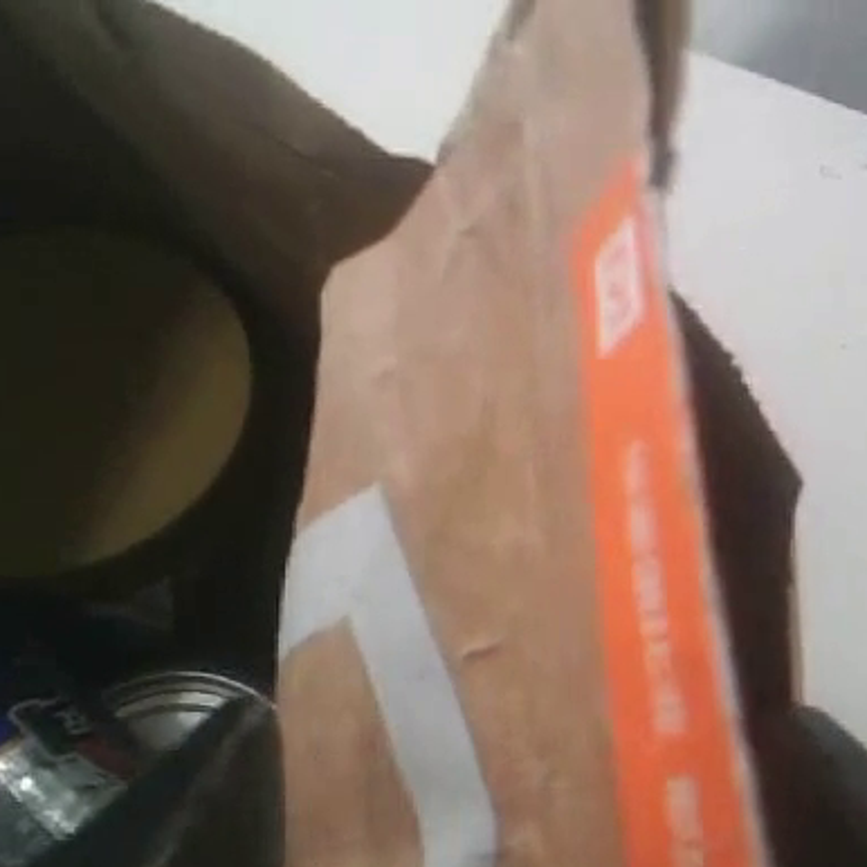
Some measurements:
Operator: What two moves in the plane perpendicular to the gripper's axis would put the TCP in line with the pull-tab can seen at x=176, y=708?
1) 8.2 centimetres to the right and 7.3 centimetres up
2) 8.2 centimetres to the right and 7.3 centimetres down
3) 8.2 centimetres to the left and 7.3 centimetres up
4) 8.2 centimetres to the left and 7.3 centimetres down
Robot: 4)
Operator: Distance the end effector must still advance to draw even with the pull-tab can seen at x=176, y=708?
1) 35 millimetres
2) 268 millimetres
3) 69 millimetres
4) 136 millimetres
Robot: 4)
